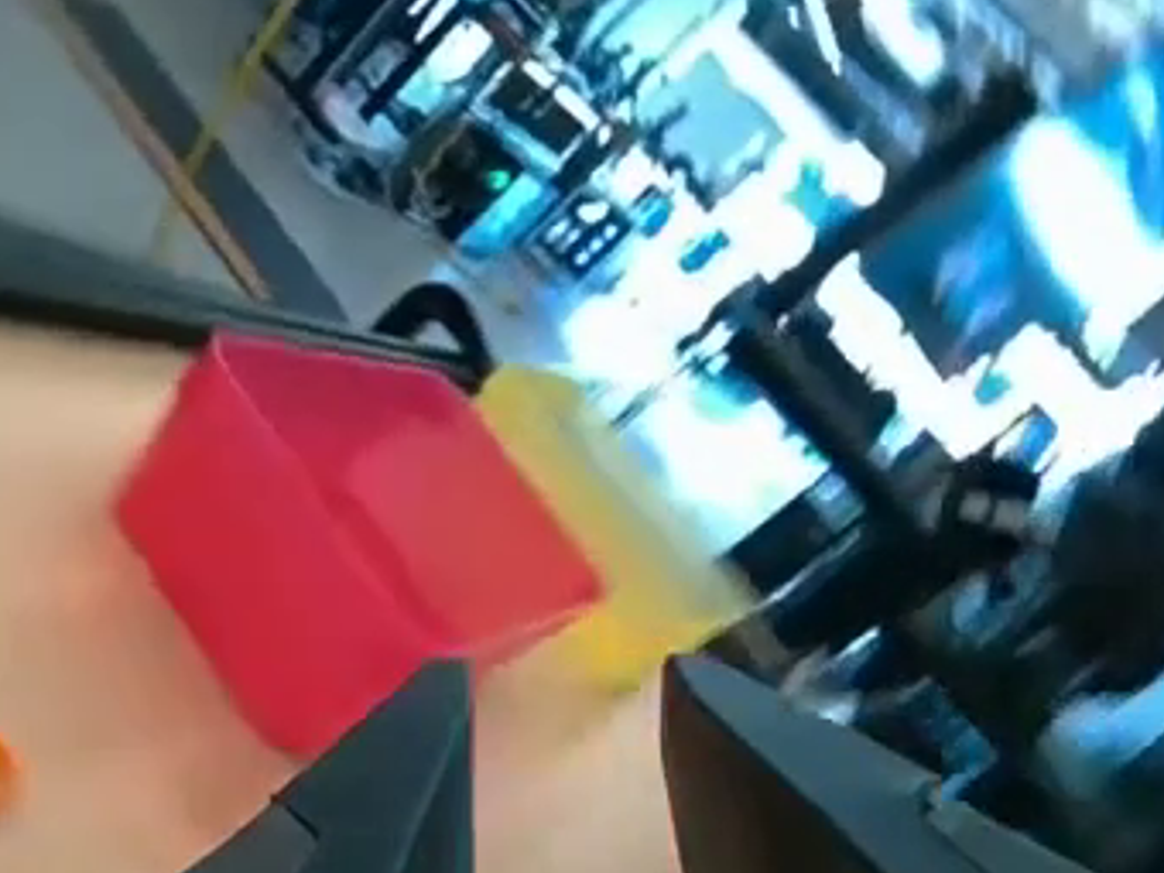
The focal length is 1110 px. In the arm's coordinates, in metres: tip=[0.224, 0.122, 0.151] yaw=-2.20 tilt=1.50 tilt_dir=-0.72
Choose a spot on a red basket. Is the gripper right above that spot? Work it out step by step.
Red basket: at (368, 474)
Where the gripper would land: below the picture
Gap right in the picture ~ 0.068 m
Gap up in the picture ~ 0.375 m
Picture right, in the arm's axes = (cos(yaw), sin(yaw)) = (cos(-2.20), sin(-2.20)) = (-0.589, -0.808)
Picture up, in the arm's axes = (-sin(yaw), cos(yaw)) = (0.808, -0.589)
Move = gap right * picture right + gap up * picture up = 0.068 * (-0.589, -0.808) + 0.375 * (0.808, -0.589) = (0.263, -0.276) m
Target = tip + move = (0.224, 0.122) + (0.263, -0.276) = (0.487, -0.154) m
Distance to move = sqrt(0.263**2 + (-0.276)**2) = 0.381 m
Lined up (within 0.02 m)? 0.381 >= 0.02, so no
